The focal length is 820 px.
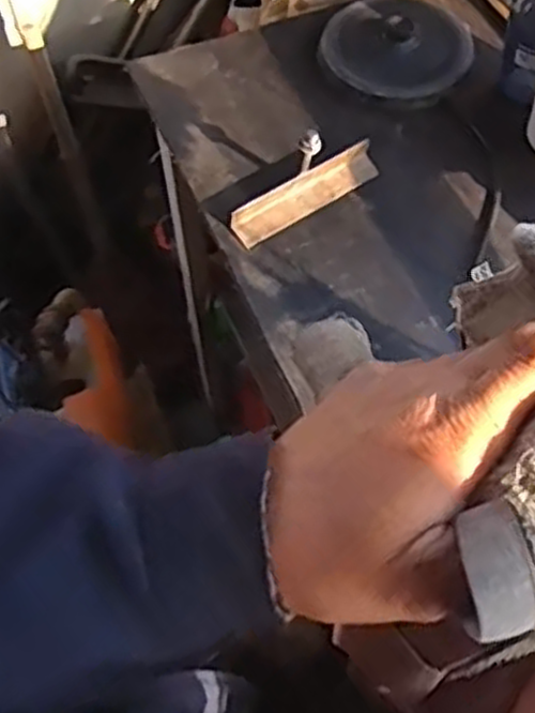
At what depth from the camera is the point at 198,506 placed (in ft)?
1.03

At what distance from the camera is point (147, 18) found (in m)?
1.11

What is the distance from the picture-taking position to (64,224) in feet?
4.28

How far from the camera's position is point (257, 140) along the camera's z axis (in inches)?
28.10

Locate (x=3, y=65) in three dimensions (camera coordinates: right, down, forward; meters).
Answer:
(-0.364, -0.402, 1.094)

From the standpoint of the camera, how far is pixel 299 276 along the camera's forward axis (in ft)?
2.20

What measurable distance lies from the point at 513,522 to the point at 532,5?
1.760 ft

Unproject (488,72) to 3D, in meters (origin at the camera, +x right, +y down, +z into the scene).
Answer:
(0.210, -0.268, 0.733)

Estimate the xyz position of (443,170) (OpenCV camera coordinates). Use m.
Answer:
(0.160, -0.169, 0.719)

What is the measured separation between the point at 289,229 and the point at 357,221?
62 mm

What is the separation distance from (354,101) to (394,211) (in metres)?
0.11

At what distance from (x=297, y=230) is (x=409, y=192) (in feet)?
0.37

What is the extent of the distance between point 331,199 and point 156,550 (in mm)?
450

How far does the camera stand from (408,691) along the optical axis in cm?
31.5

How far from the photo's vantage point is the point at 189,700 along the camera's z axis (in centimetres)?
52.7

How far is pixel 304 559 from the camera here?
0.30 metres

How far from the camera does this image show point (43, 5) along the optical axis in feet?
3.49
